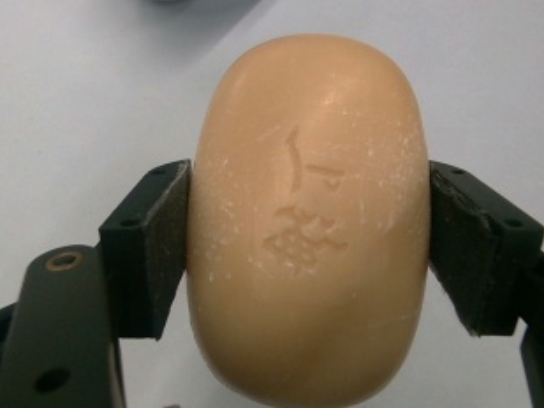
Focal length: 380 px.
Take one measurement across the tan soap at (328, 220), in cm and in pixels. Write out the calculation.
Real size ≈ 5.6 cm
Edge pixels: (189, 220), (428, 220)
Size in the image = 428 - 189 = 239 px
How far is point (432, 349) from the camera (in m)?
0.181
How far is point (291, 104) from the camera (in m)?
0.084
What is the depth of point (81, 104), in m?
0.218
